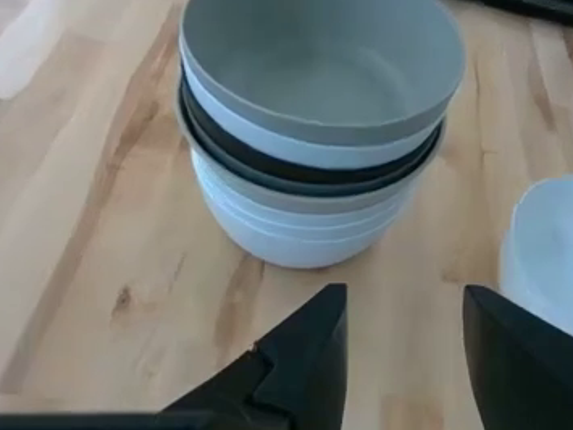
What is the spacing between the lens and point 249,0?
32.4cm

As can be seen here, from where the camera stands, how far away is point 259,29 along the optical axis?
0.34 meters

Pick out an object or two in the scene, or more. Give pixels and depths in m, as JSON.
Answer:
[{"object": "grey bowl", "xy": [322, 50], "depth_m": 0.356}]

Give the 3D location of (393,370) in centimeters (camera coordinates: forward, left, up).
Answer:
(33.9, -7.1, -10.3)

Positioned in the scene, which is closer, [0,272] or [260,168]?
[260,168]

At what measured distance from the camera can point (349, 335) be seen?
352mm

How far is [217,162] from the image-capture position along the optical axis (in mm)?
287

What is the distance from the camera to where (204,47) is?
1.012 ft

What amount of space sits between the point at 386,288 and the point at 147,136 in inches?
8.90

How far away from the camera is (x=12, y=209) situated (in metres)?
0.39

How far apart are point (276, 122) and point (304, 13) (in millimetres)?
127

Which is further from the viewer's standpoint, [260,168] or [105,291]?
[105,291]

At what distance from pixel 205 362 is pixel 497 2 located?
0.57 m

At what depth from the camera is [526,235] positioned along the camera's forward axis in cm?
39.3

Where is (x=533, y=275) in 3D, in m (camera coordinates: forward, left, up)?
(0.391, -0.195, -0.048)

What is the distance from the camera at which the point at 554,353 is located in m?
0.07

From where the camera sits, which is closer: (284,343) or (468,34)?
(284,343)

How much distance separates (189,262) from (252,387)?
315mm
